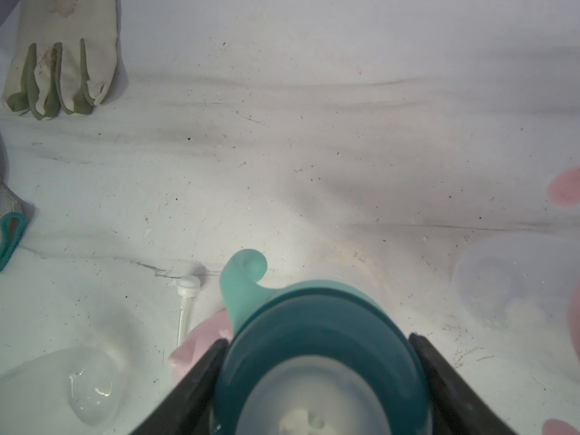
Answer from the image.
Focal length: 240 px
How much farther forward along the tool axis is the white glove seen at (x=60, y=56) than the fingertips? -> Approx. 262 mm.
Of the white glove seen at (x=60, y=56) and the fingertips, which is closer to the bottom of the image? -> The fingertips are closer to the bottom edge than the white glove seen at (x=60, y=56).
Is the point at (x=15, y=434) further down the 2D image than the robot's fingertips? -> Yes.
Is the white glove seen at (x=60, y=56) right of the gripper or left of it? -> My answer: left.
